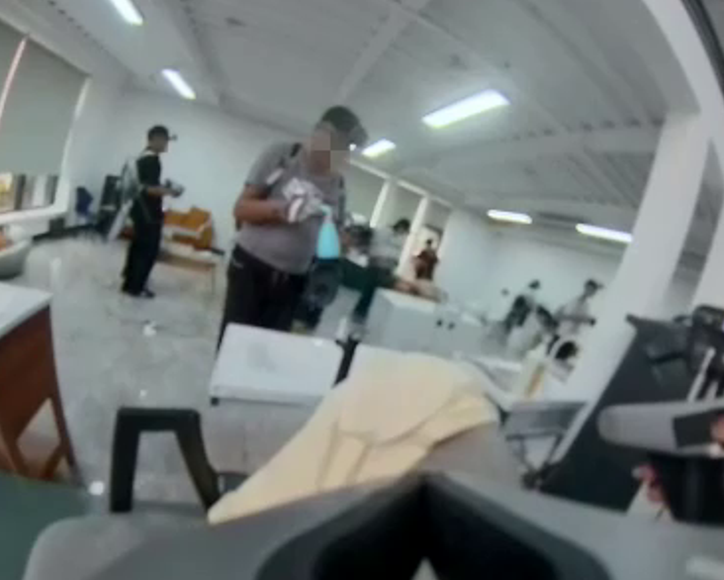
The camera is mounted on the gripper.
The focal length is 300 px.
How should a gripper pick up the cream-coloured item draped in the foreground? Pinch a loose fold gently
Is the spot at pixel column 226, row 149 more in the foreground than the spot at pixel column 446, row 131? no
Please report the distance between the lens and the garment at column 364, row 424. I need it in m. 0.30 metres
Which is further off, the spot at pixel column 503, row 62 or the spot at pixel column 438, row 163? the spot at pixel column 438, row 163
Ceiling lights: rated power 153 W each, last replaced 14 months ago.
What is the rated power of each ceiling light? Each ceiling light is rated at 153 W.
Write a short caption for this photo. Several people are busy in a bright white room with tables and long ceiling lights.
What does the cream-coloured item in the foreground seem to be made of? Soft fabric
